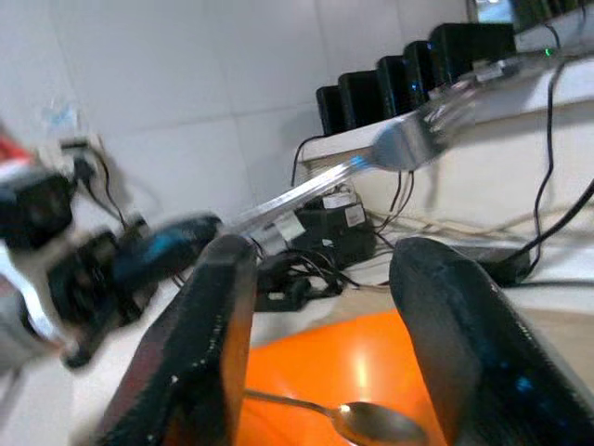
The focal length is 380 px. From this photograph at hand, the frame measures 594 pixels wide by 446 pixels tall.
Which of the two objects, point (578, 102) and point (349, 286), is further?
point (349, 286)

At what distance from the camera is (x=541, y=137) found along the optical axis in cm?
44.6

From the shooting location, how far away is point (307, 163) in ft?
2.934

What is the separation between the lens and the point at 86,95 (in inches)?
30.17

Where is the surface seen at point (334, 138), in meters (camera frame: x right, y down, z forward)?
(0.083, -0.165, 0.783)

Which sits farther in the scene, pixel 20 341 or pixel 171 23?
pixel 171 23

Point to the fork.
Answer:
(407, 138)

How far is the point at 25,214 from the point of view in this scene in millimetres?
221

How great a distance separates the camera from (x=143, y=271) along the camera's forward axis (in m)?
0.260

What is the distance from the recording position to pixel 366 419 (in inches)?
10.70

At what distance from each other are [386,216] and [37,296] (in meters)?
0.612

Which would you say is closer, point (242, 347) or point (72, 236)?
point (242, 347)

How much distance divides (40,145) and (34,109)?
0.070m

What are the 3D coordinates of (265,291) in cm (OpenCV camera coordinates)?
(-4.7, 11.8, 59.9)

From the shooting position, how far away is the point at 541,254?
469 mm

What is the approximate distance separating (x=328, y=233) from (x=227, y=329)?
636mm

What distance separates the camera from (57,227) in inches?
9.55

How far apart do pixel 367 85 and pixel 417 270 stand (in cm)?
77.3
